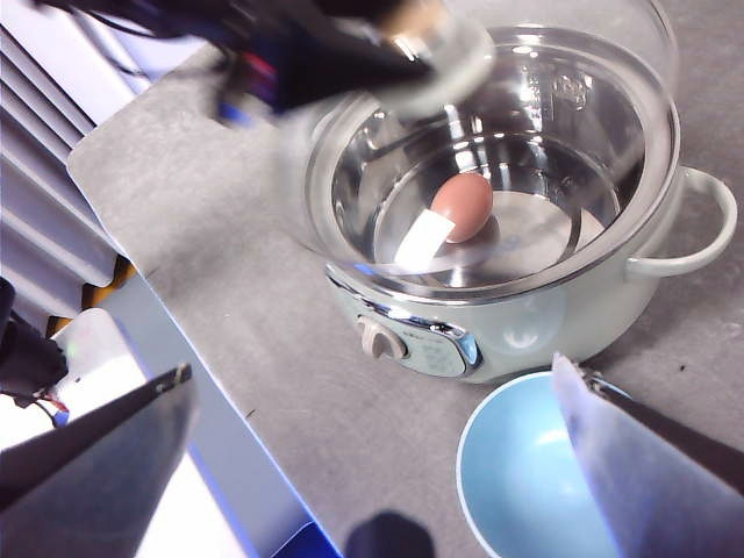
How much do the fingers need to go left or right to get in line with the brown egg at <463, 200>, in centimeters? About 6.0 cm right, I think.
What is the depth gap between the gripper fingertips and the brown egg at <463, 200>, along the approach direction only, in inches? About 10.2 in, forward only.
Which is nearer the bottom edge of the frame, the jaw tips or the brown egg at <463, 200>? The jaw tips are nearer the bottom of the frame than the brown egg at <463, 200>.
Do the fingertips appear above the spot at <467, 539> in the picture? Yes.
